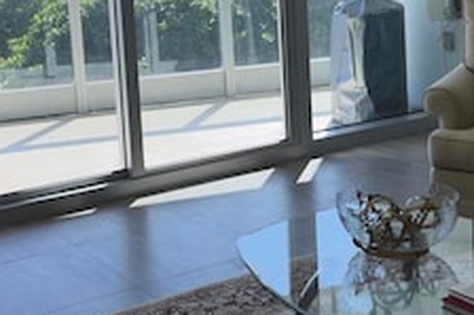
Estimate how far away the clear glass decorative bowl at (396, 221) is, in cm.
206.2
